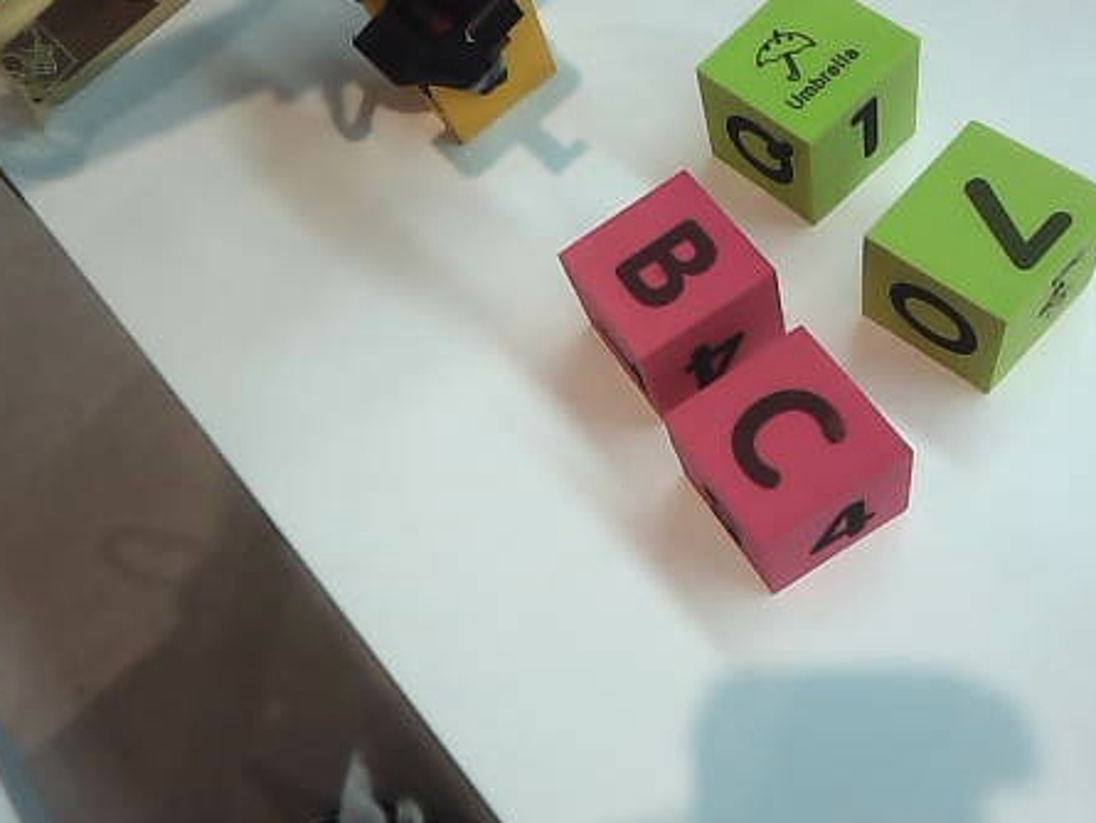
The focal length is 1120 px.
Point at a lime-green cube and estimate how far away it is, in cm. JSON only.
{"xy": [809, 92], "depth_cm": 36.7}
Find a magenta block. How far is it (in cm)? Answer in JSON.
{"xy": [791, 457], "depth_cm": 32.0}
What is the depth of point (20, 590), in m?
1.397
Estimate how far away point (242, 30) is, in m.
0.531
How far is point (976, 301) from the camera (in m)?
0.321
